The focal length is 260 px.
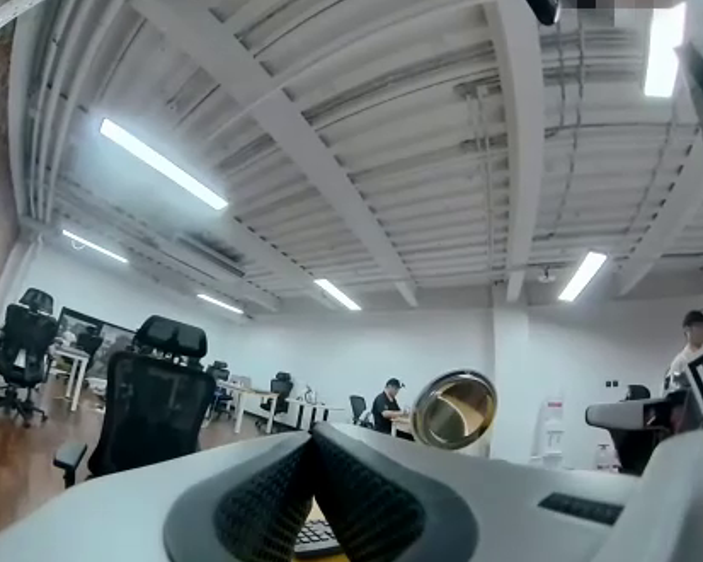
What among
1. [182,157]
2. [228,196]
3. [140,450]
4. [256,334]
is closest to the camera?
[140,450]

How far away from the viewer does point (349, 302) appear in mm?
3804

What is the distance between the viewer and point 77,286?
9.594ft

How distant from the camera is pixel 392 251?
11.110 feet

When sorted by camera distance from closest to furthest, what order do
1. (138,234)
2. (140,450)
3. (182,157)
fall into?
(140,450) < (182,157) < (138,234)

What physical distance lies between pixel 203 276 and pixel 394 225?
3394 mm

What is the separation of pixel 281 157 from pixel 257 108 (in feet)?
2.386

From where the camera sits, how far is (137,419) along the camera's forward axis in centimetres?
75.6

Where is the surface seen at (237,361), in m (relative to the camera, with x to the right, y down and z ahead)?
(-2.443, 1.747, 5.029)

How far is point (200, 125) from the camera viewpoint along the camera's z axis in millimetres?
1807

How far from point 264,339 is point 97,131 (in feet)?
14.845

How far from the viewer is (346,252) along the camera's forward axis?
11.850 ft

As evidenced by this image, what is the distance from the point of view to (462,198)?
2495mm

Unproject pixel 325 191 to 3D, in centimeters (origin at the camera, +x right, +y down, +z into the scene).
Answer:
(-20.4, -76.5, 214.9)

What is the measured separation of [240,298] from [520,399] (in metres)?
5.036

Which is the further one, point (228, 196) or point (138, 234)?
point (138, 234)

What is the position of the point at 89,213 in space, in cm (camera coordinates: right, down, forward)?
(-346.2, -102.1, 239.2)

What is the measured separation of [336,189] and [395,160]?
0.575m

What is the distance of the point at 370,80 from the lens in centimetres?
155.1

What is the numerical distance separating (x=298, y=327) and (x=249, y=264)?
1739mm

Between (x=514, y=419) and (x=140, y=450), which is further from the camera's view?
(x=514, y=419)

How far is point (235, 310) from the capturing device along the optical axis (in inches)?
181.51

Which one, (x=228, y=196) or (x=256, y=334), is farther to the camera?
(x=256, y=334)
